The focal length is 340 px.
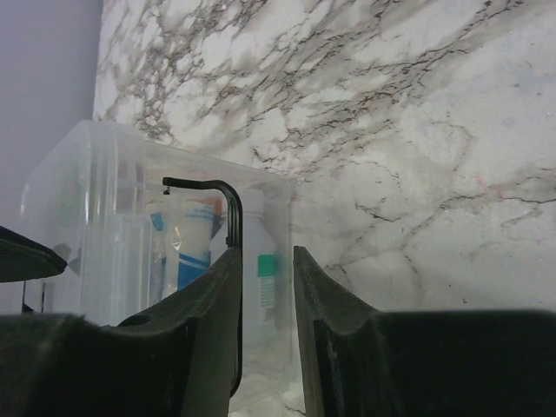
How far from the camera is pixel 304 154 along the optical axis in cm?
23.7

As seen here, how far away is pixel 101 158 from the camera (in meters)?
0.153

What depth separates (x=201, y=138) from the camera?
1.132ft

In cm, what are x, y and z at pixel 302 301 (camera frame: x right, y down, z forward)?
(0.6, 2.3, 8.7)

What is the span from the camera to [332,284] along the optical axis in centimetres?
9.9

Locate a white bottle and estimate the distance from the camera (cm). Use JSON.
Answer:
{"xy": [266, 269], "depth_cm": 23.4}

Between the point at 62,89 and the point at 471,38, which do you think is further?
the point at 62,89

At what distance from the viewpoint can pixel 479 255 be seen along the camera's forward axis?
0.499 ft

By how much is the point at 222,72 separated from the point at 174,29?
0.488 feet

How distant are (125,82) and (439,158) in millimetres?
524

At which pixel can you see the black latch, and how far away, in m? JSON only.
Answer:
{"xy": [232, 208], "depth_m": 0.170}

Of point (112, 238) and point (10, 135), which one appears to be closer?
point (112, 238)

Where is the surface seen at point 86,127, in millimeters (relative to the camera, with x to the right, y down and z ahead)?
(-91, -39, 158)

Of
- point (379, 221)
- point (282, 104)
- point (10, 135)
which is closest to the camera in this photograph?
point (379, 221)

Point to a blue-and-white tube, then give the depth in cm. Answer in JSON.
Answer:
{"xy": [195, 252], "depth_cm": 22.8}

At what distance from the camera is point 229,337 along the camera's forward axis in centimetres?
10.6

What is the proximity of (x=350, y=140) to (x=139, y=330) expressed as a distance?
0.174 meters

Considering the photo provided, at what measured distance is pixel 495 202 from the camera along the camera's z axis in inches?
5.87

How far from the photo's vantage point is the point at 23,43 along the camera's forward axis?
64.4cm

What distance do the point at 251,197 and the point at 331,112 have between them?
0.092 metres
